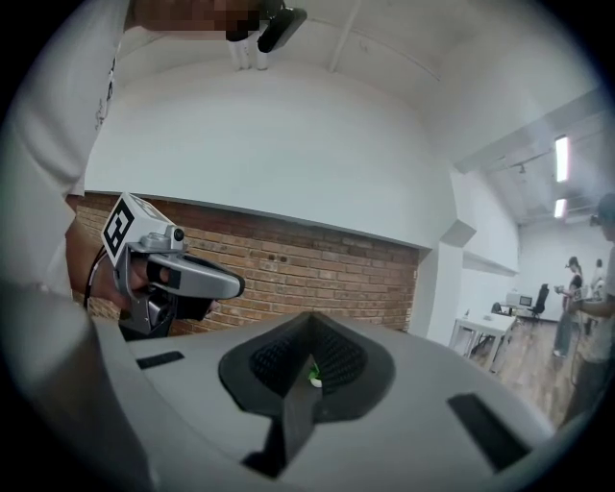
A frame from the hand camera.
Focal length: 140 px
For the log: distance between the spot at (419, 152) and the spot at (412, 124) (inches)?
Around 15.9 inches, point to point.

How far away does the spot at (364, 221) sit from the point where this was shot (inches)?
It's 32.1 inches away.

Depth of the spot at (221, 205) from the viewer (inches)?
27.0 inches.

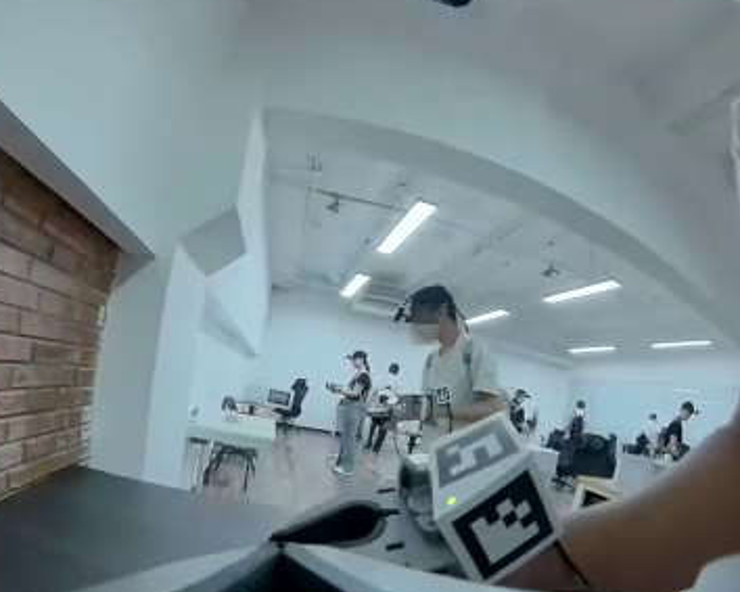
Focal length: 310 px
For the log: distance between the spot at (145, 402) and the spot at (84, 252) (inches)?
Around 18.5 inches, point to point.

How far away does the spot at (164, 450) sit from the point where this was shot (inches)?
It's 32.7 inches away.

Depth of the spot at (40, 448) from the viewer (inches)?
16.3 inches.

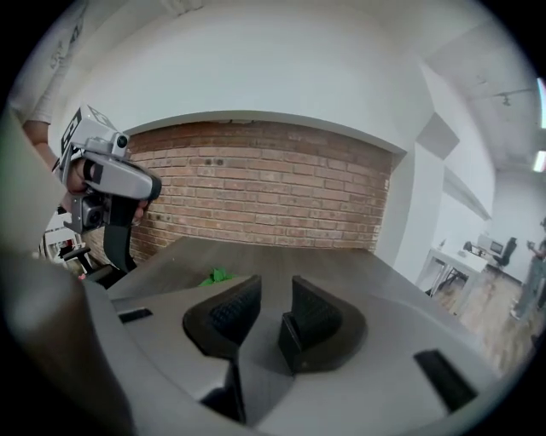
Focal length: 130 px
For the log: distance between the spot at (383, 168) and the spot at (264, 100) (inches)?
Around 31.8 inches, point to point.

How far away does the spot at (343, 169) sit from the point where this was shot (inches)?
It's 26.3 inches away.

Depth of the spot at (264, 100) from the viewer (inches)?
18.2 inches.

